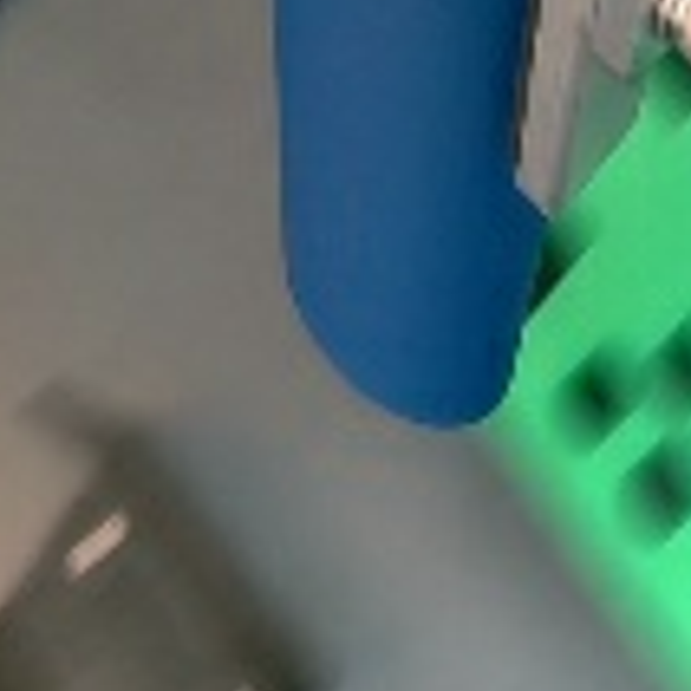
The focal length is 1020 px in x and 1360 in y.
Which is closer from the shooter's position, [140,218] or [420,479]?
[420,479]

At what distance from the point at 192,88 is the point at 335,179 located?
32.1cm

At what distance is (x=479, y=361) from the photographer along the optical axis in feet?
0.57

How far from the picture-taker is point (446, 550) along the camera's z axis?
0.40 metres

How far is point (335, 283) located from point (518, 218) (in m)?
0.03

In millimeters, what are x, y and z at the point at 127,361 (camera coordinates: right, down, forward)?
(-94, 4, 446)

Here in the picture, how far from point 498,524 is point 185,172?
0.587 ft

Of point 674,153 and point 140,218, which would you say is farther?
point 140,218

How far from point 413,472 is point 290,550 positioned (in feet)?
0.18

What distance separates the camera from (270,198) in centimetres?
44.3

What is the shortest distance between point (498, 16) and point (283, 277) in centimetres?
31.4

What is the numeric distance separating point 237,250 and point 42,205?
9.7 cm

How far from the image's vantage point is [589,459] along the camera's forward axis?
34.9 cm

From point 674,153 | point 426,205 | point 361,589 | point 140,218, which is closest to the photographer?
point 426,205

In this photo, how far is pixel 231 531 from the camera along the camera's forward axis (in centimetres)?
42.5

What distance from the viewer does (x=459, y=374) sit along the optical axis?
176mm

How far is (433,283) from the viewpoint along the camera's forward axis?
16.0 centimetres

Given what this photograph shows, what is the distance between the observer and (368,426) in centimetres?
41.9

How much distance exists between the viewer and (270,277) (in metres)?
0.44

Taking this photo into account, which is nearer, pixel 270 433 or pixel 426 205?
pixel 426 205

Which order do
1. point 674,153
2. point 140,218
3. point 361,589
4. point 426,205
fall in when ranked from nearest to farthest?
point 426,205
point 674,153
point 361,589
point 140,218

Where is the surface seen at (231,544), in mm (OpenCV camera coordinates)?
(-46, 59, 424)

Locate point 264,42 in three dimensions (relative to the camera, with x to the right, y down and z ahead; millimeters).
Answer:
(-37, -104, 456)
